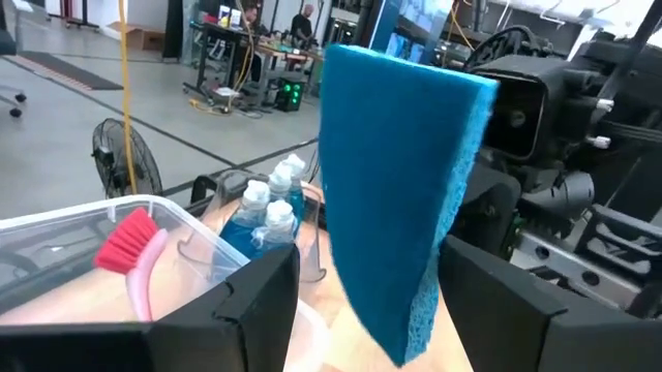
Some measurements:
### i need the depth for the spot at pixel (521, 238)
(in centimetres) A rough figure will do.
16

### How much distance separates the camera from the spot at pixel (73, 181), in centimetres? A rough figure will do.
206

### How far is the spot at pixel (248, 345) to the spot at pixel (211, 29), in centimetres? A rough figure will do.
490

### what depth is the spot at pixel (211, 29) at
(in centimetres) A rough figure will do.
423

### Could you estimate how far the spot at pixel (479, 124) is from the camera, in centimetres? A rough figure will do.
8

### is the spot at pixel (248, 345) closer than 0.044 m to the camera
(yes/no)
no

